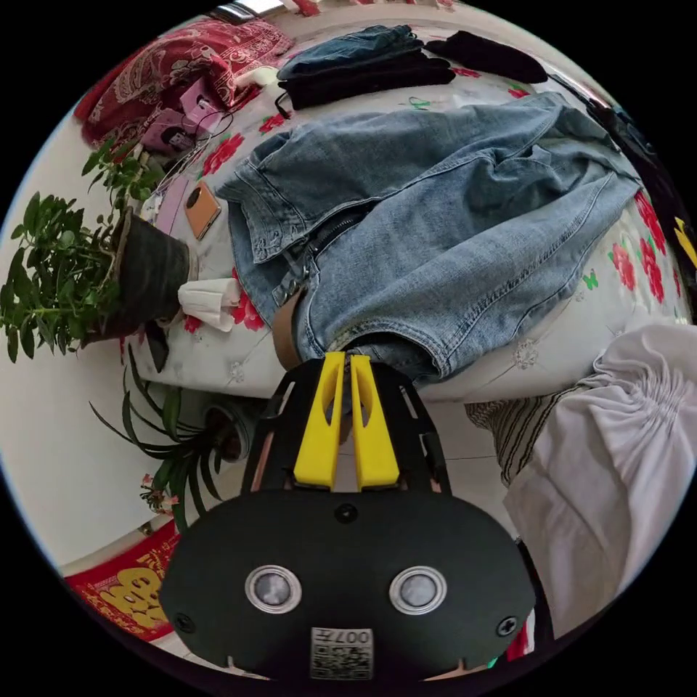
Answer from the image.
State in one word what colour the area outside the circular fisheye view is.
Black
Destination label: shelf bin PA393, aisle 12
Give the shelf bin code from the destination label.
Shelf bin PA393
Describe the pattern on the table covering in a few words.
Red flowers on white
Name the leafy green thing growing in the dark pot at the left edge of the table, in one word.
Plant
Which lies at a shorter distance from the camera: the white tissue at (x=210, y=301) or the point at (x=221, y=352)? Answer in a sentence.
Of the white tissue at (x=210, y=301) and the point at (x=221, y=352), the shallower in depth is the white tissue at (x=210, y=301).
